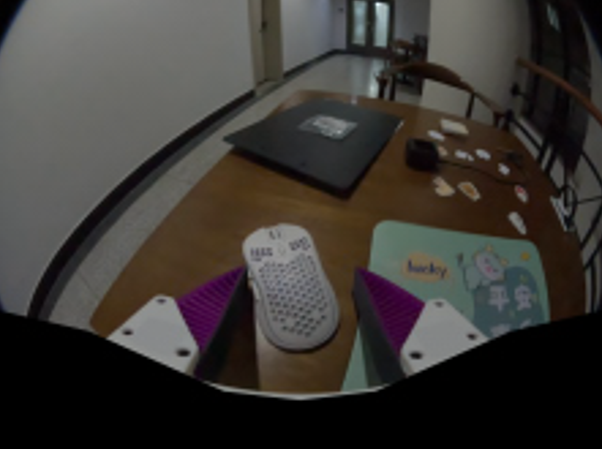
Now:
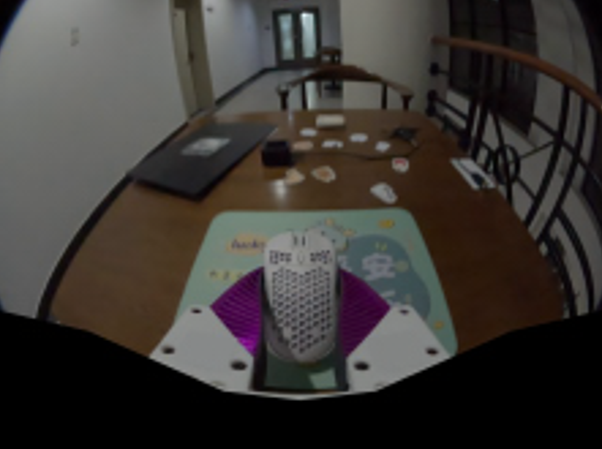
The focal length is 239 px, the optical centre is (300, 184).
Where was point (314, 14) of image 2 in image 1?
[389, 5]
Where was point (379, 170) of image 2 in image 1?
[507, 195]
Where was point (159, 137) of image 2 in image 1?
[223, 101]
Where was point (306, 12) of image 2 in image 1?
[381, 1]
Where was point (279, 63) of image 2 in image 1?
[349, 47]
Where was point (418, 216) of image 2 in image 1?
[539, 251]
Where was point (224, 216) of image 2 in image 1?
[387, 226]
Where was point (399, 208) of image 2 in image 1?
[529, 240]
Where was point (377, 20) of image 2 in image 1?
[467, 27]
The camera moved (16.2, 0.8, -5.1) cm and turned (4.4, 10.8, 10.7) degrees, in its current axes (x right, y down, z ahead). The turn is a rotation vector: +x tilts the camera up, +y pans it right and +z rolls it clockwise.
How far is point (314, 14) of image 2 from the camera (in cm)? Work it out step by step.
Match in image 1: (389, 5)
Lens distortion: too large to triangulate
Estimated depth ≈ 546.8 cm
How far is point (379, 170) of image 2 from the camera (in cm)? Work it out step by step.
Match in image 1: (507, 195)
Lens distortion: too large to triangulate
Estimated depth ≈ 39.7 cm
